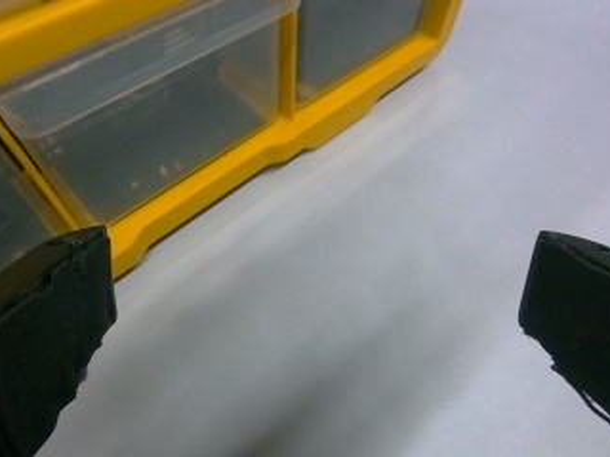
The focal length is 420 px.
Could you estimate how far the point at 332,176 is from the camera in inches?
9.26

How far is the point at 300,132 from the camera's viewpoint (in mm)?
221

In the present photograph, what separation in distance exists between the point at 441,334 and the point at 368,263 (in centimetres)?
4.5

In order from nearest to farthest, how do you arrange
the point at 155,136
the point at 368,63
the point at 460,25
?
the point at 155,136 < the point at 368,63 < the point at 460,25

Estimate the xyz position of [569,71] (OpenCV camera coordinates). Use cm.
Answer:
(18.3, -10.9, 29.8)

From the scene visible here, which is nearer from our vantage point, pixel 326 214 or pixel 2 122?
pixel 2 122

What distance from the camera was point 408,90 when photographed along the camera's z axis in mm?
278

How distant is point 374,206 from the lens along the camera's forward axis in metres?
0.225

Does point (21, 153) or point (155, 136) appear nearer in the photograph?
point (21, 153)

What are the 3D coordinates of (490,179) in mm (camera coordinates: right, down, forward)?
(104, -27, 240)

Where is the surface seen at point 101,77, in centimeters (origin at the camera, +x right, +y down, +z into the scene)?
(-6.3, -4.7, 12.4)

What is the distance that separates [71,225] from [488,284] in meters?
0.189

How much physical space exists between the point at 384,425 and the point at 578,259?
11.6 cm

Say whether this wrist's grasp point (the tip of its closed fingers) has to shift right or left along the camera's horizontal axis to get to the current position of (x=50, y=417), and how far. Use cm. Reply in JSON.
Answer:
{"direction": "left", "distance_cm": 4.4}

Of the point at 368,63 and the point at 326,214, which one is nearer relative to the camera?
the point at 326,214

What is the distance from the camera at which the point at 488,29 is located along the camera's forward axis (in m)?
0.322

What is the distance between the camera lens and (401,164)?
24.3 cm

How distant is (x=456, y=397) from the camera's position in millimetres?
175

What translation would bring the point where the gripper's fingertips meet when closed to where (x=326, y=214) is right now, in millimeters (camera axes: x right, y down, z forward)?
(9, -15, 107)

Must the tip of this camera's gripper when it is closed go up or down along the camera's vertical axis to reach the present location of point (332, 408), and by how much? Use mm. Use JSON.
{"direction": "down", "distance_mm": 66}

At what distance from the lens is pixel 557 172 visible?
0.246m

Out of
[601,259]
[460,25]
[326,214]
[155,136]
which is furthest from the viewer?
[460,25]

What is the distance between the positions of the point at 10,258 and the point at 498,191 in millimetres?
238

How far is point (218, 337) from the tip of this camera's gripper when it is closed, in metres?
0.088

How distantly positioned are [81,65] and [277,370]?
13.5 cm

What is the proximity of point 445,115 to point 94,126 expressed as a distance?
0.686 feet

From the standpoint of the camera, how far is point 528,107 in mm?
276
